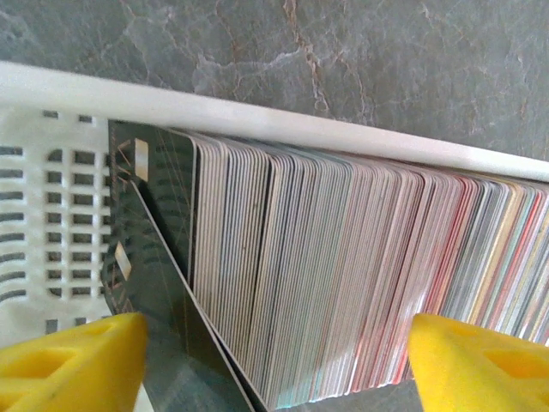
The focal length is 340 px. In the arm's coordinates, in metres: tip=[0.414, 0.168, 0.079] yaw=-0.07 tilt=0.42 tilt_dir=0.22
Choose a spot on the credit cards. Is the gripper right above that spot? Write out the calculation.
Credit cards: at (343, 275)
Where the gripper would land: (274, 321)
Error right in the picture: about 0.022 m
Error up in the picture: about 0.011 m
Picture right, in the arm's axes = (cos(yaw), sin(yaw)) = (cos(-0.07), sin(-0.07)) = (0.998, -0.070)
Picture up, in the arm's axes = (-sin(yaw), cos(yaw)) = (0.070, 0.998)
Move = error right * picture right + error up * picture up = 0.022 * (0.998, -0.070) + 0.011 * (0.070, 0.998) = (0.023, 0.009) m
New position = tip + move = (0.414, 0.168) + (0.023, 0.009) = (0.437, 0.177) m
Length of the move = sqrt(0.023^2 + 0.009^2) = 0.025 m
Lined up (within 0.02 m)? 0.025 >= 0.02, so no
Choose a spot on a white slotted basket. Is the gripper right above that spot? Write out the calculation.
White slotted basket: at (51, 215)
Where the gripper would land: (274, 321)
Error right in the picture: about -0.061 m
Error up in the picture: about 0.022 m
Picture right, in the arm's axes = (cos(yaw), sin(yaw)) = (cos(-0.07), sin(-0.07)) = (0.998, -0.070)
Picture up, in the arm's axes = (-sin(yaw), cos(yaw)) = (0.070, 0.998)
Move = error right * picture right + error up * picture up = -0.061 * (0.998, -0.070) + 0.022 * (0.070, 0.998) = (-0.059, 0.026) m
New position = tip + move = (0.414, 0.168) + (-0.059, 0.026) = (0.355, 0.194) m
Length of the move = sqrt((-0.059)^2 + 0.026^2) = 0.064 m
Lined up (within 0.02 m)? 0.064 >= 0.02, so no
